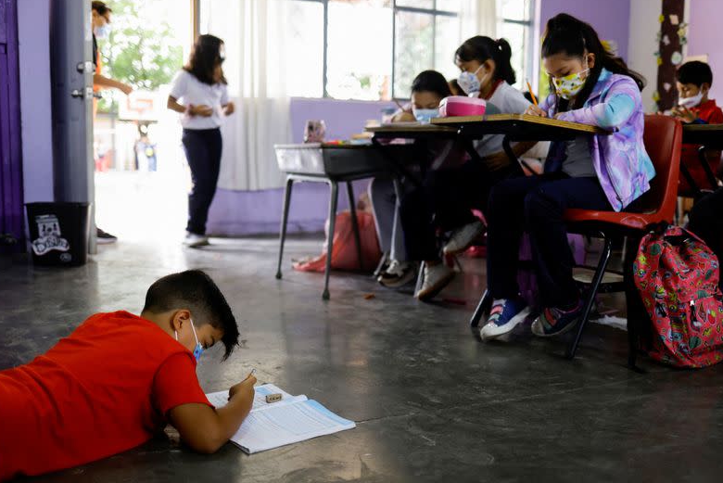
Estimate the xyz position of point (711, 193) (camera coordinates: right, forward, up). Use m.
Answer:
(1.28, 2.78, 0.18)

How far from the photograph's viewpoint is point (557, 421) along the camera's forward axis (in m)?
1.73

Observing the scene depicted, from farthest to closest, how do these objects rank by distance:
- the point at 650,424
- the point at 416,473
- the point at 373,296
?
the point at 373,296, the point at 650,424, the point at 416,473

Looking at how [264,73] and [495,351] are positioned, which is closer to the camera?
[495,351]

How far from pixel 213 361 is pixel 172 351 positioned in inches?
31.7

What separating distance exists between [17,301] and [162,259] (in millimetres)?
1315

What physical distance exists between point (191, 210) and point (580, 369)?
11.4 ft

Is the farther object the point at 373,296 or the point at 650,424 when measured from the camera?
the point at 373,296

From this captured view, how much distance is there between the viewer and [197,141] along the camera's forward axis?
5.06 metres

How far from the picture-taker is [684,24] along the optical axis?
6.61 m

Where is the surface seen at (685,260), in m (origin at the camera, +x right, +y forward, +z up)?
(0.95, 2.23, -0.05)

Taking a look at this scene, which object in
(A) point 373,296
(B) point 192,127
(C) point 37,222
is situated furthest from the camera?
(B) point 192,127

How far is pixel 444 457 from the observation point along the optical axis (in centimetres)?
150

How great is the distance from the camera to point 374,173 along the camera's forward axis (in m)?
3.36

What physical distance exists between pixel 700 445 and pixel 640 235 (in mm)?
851

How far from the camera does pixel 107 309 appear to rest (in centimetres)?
289

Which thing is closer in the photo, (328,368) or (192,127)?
(328,368)

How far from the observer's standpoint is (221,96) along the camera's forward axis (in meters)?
5.17

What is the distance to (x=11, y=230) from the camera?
174 inches

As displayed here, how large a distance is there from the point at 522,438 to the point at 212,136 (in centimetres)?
391

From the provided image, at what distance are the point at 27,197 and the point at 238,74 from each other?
1826mm

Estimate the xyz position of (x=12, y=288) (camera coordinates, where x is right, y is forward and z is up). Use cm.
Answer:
(-150, 326, -20)

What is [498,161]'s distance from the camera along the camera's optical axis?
9.95 ft
